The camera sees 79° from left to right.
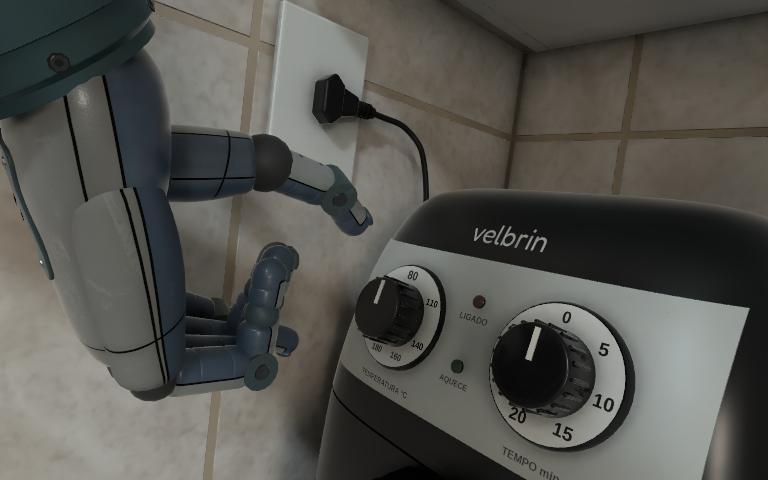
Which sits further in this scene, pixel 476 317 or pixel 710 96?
pixel 710 96

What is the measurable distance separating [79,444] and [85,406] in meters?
0.024

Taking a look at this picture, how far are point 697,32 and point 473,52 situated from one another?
0.206 meters

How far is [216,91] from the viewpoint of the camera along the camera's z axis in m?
0.320

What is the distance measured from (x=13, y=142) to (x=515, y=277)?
0.208 meters

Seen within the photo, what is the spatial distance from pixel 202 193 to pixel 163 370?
0.210 ft

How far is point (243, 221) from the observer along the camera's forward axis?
1.134 feet

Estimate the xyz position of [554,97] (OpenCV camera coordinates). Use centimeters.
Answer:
(19.4, -16.2, 53.1)

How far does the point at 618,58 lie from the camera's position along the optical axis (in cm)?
48.1

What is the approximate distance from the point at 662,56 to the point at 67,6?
50.7 cm

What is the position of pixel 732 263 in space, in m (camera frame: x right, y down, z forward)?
(0.146, 0.010, 0.195)

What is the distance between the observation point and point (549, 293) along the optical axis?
22.5cm

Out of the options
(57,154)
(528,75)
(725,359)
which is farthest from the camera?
(528,75)

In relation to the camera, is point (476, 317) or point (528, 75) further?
point (528, 75)

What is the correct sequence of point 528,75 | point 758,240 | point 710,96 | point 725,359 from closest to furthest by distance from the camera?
1. point 725,359
2. point 758,240
3. point 710,96
4. point 528,75

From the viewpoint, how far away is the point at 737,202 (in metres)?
0.403

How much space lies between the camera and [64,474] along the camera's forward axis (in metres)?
0.288

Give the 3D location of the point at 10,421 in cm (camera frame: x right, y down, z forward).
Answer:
(-21.3, 10.4, 26.6)

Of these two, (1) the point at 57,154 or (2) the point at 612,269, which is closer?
(1) the point at 57,154

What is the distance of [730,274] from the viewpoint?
192 mm

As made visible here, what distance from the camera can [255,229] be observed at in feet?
1.158

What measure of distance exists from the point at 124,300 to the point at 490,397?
0.559 ft

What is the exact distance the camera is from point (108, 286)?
0.118 metres
